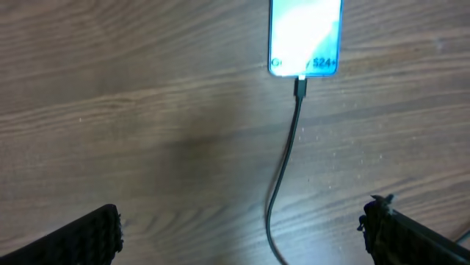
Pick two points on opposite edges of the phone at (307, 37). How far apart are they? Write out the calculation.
Real size ≈ 7.5 cm
Edges: (270, 36), (340, 39)
Size in the image = √((340 - 270)² + (39 - 36)²) = 70 px
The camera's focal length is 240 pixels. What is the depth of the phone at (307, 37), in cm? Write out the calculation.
Distance = focal length × real size / size in the image = 240 × 7.5 / 70 = 25.7 cm
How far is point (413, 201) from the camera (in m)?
0.289
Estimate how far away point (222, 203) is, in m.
0.303
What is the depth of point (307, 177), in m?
0.291
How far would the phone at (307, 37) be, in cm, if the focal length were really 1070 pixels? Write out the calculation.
Distance = focal length × real size / size in the image = 1070 × 7.5 / 70 = 114.6 cm
